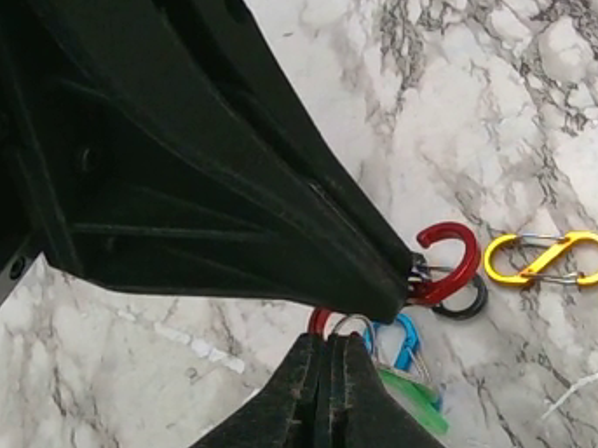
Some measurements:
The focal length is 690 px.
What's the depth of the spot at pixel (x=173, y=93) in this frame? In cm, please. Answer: Approx. 12.9 cm
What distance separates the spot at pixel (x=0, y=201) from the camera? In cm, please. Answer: Approx. 15.6 cm
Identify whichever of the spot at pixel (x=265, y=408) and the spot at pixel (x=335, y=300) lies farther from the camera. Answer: The spot at pixel (x=335, y=300)
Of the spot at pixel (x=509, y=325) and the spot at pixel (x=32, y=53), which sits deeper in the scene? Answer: The spot at pixel (x=509, y=325)
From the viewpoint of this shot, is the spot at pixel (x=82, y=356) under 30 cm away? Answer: Nope
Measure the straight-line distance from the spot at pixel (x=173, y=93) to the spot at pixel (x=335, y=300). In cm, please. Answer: Approx. 6.9 cm
